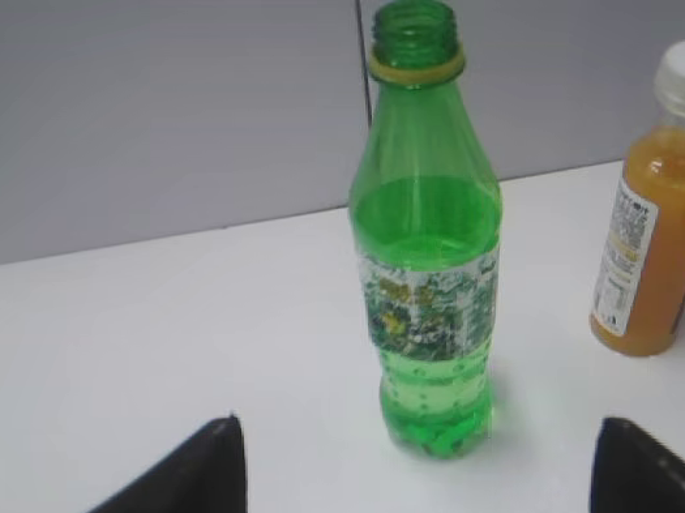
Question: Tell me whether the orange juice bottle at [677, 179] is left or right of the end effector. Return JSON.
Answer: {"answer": "right"}

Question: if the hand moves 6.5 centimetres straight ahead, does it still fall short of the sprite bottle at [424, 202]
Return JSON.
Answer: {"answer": true}

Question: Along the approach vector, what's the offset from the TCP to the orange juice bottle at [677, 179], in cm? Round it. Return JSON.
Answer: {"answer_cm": 19}

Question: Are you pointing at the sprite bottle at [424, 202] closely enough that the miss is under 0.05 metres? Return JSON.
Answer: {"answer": true}

